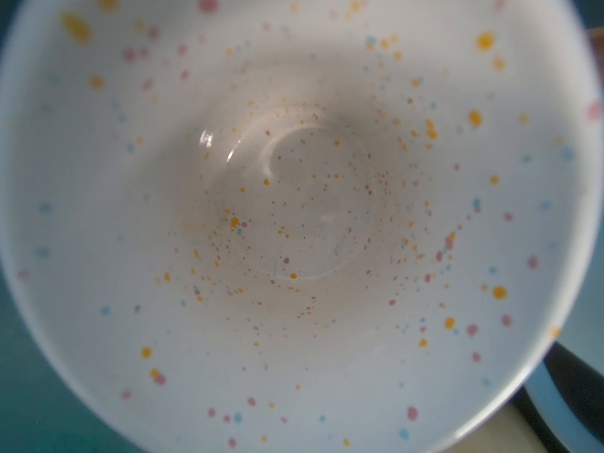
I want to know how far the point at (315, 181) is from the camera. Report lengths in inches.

About 4.8 inches

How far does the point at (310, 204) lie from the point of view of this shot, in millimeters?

About 124 millimeters

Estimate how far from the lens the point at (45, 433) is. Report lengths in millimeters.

About 163 millimeters

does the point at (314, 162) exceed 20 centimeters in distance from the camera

No

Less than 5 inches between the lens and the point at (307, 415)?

Yes

